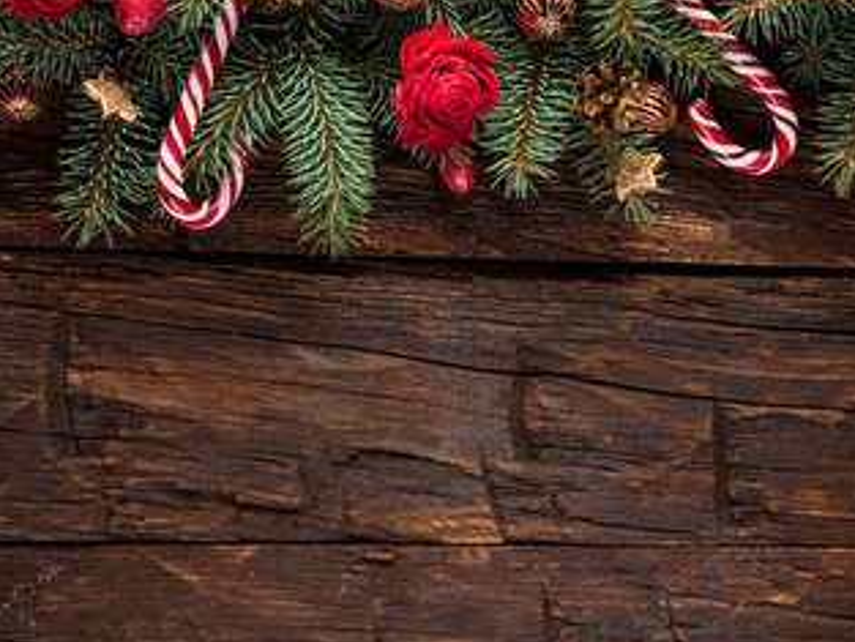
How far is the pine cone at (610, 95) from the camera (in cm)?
107.1
